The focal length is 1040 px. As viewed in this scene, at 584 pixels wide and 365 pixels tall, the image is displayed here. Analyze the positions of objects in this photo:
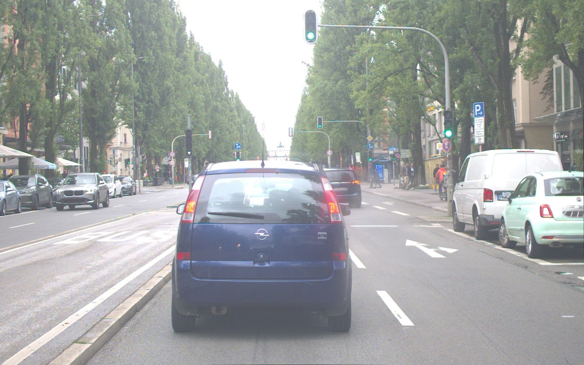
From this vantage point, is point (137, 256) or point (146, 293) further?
point (137, 256)

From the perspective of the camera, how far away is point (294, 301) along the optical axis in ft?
29.3

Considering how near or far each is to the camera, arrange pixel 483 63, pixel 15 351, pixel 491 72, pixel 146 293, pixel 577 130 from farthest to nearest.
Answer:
1. pixel 577 130
2. pixel 483 63
3. pixel 491 72
4. pixel 146 293
5. pixel 15 351

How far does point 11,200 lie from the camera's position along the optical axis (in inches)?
1626

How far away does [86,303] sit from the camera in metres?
11.2

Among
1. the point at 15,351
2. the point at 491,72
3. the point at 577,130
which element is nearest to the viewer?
the point at 15,351

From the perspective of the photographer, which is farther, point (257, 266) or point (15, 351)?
point (257, 266)

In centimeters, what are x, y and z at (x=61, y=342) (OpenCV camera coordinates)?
(-190, 135, 866)

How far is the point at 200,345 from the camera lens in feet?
29.6

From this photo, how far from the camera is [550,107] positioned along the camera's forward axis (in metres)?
71.2

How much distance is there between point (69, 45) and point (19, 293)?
206 ft

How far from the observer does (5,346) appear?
8354mm

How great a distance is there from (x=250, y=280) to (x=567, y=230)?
32.3ft

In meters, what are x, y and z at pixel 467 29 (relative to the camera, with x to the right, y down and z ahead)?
(8.45, -7.02, 49.54)

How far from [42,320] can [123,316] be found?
0.78 m

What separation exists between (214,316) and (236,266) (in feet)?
2.02

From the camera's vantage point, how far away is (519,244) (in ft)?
65.9

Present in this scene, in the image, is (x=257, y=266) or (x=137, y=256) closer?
(x=257, y=266)

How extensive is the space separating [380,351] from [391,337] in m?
0.62

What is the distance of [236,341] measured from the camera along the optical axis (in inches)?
363

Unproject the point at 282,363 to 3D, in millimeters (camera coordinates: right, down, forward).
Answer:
(-59, 1464, 8295)

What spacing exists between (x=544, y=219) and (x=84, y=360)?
449 inches

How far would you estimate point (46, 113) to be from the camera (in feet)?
222
